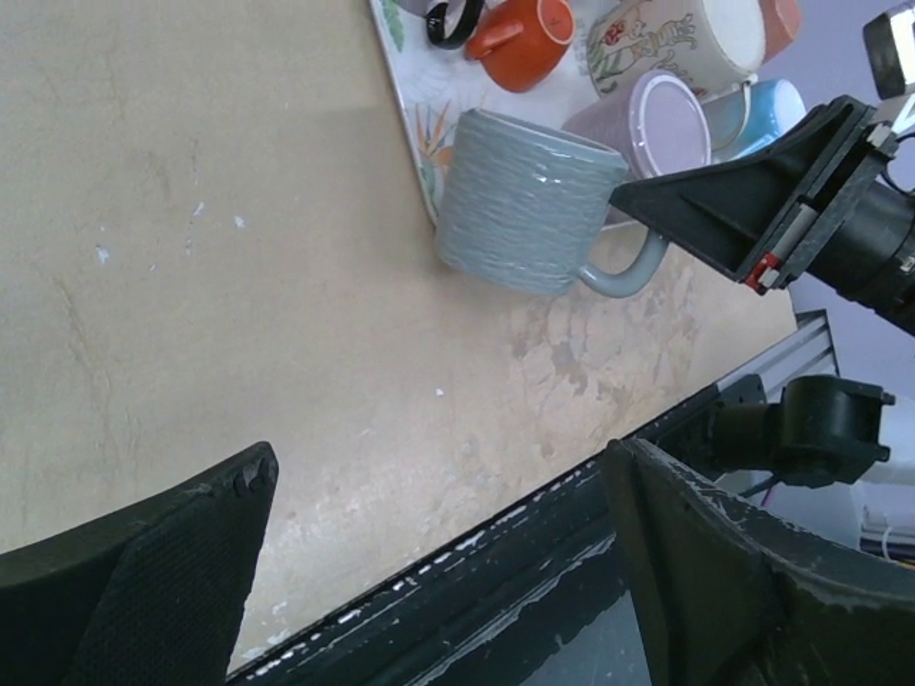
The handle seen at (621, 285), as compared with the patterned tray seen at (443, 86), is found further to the right in the image.
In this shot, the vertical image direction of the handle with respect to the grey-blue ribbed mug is down.
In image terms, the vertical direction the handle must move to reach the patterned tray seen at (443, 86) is up.
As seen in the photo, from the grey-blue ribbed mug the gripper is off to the left.
